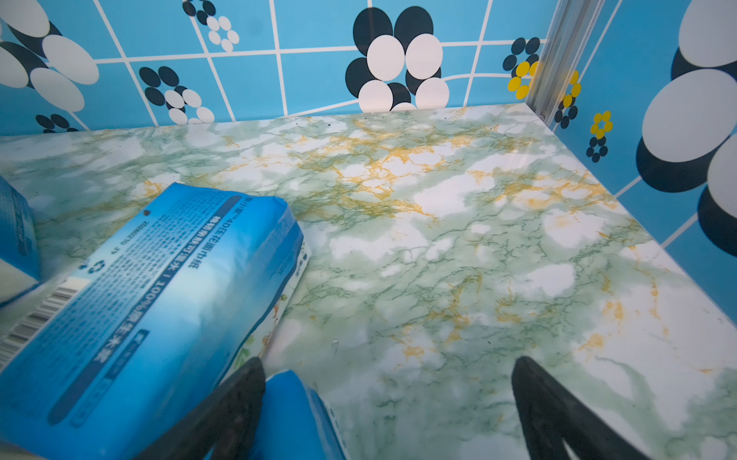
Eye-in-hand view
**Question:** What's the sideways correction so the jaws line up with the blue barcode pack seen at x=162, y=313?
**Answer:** Looks like 0.100 meters to the left.

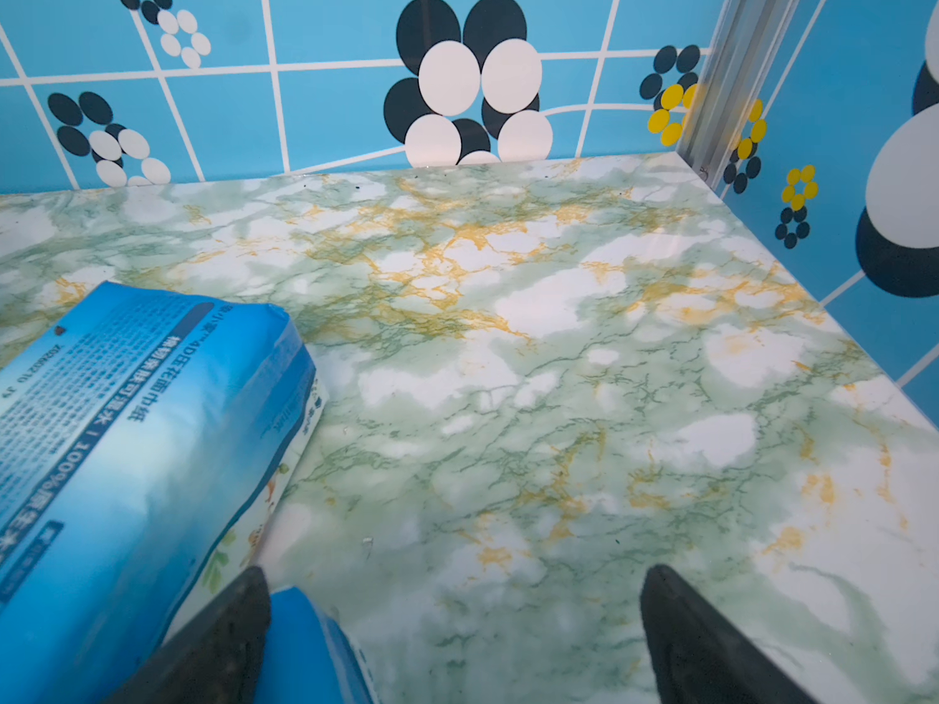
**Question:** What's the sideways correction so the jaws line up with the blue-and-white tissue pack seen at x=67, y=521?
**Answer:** Looks like 0.100 meters to the left.

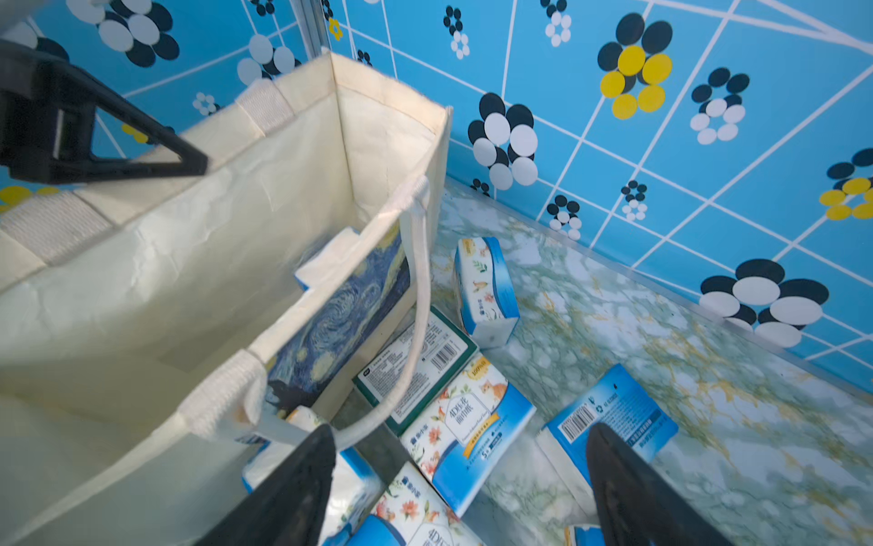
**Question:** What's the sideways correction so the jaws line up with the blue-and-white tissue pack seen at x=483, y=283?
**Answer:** Looks like 0.039 meters to the right.

